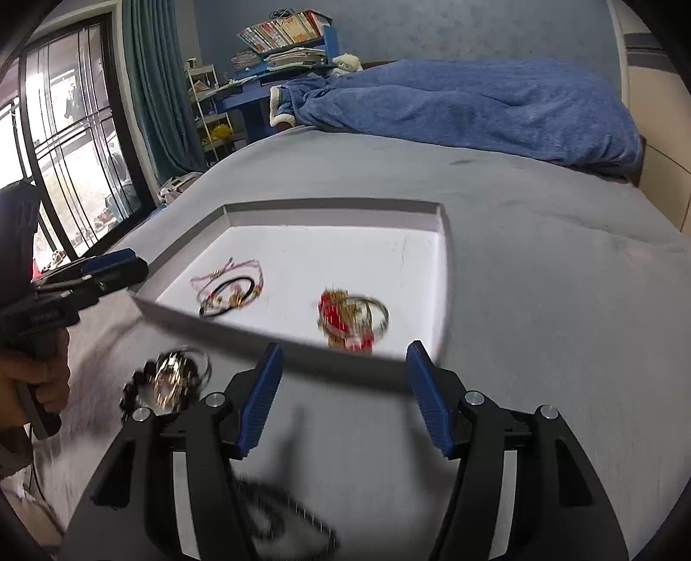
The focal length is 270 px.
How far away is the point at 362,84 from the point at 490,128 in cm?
64.1

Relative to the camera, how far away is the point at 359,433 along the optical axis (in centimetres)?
13.4

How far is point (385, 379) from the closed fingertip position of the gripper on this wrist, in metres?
0.035

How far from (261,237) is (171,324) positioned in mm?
159

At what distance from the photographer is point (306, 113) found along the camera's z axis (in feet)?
2.818

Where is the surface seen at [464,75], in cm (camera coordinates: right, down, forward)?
(46.3, -79.0, 69.7)

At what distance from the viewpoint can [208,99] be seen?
1.563 m

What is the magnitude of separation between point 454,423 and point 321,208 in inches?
10.80

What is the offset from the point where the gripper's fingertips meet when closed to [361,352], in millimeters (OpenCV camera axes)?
(9, -1, 5)

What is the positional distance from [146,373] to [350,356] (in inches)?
6.97

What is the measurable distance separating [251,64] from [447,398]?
2.074 meters

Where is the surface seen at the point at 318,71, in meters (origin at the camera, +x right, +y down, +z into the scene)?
(-0.130, -1.177, 1.128)

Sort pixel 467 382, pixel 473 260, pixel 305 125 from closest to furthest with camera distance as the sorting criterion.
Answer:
pixel 467 382 → pixel 473 260 → pixel 305 125

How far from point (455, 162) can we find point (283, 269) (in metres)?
0.455

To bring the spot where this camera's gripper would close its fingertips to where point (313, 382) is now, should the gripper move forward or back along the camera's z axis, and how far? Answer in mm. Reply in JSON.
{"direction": "forward", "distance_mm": 34}

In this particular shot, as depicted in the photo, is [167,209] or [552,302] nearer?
[552,302]

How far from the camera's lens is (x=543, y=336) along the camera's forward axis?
159 millimetres

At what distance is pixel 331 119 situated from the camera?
844 millimetres

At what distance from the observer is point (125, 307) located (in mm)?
251

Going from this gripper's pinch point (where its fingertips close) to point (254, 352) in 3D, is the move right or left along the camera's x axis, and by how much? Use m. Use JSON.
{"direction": "left", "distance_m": 0.062}

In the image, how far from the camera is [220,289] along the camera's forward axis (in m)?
0.247

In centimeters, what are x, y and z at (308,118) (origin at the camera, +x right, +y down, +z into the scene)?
(-12.9, -62.6, 86.4)

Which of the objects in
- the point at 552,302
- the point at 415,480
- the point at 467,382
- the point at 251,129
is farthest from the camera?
the point at 251,129

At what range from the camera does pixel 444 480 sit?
4.09 inches

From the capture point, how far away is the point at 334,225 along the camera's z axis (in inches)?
12.11

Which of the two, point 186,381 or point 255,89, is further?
point 255,89

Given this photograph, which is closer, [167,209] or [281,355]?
[281,355]
